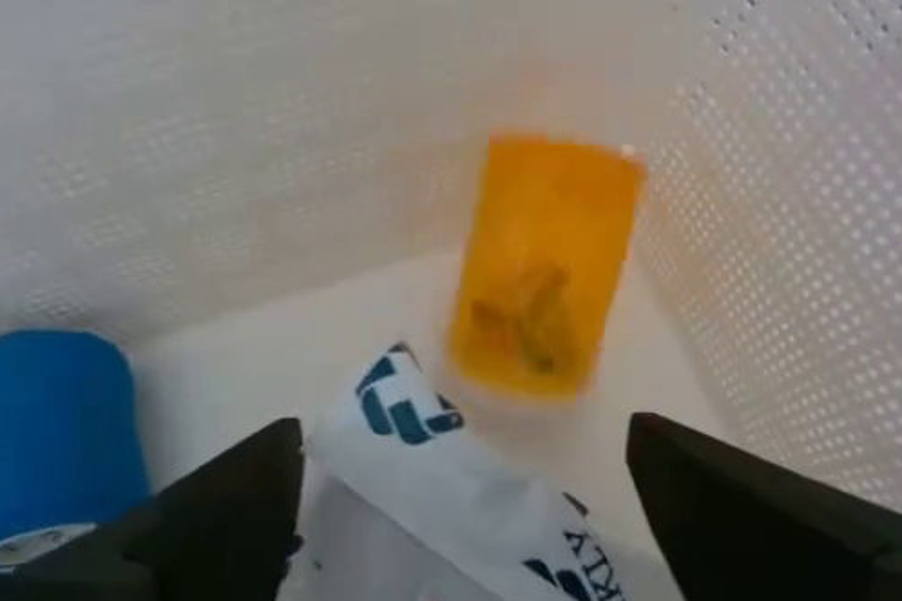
Can you tell me the distance from the gripper's fingers to the small blue roll?
1. 0.037 m
2. 0.061 m
3. 0.102 m
-> 3. 0.102 m
